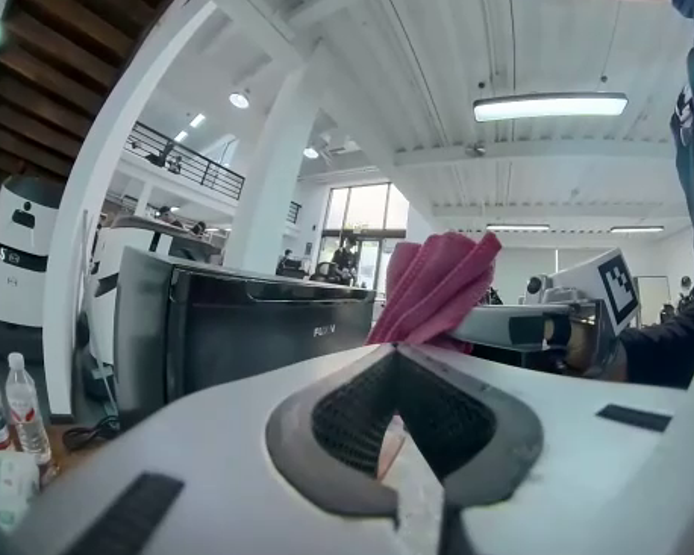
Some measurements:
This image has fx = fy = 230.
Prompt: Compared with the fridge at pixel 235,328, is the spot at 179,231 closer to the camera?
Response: no

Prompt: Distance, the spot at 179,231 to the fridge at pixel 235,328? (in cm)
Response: My estimate is 142.3 centimeters.

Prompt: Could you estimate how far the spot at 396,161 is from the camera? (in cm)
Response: The spot at 396,161 sits about 254.1 centimeters away.

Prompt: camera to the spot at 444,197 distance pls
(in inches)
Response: Looks like 142.9 inches.

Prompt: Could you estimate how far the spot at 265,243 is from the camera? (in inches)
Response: The spot at 265,243 sits about 50.1 inches away.

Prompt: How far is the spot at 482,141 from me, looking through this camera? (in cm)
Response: The spot at 482,141 sits about 192.6 centimeters away.

